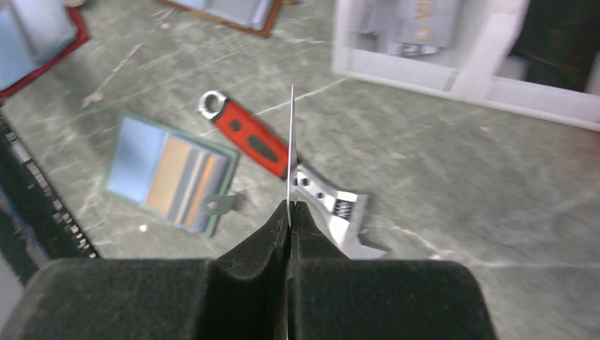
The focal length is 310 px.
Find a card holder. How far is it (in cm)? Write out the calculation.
Pixel: (169, 173)
Edge pixels: (159, 215), (187, 134)
Span in the image = √((187 - 159)² + (215 - 134)²) = 86 px
Actual span ≈ 9.7 cm
Depth = focal length · actual span / span in the image = 310 · 9.7 / 86 = 35.0 cm
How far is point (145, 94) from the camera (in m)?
0.370
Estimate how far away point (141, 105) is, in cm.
37.1
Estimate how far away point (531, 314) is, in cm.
28.8
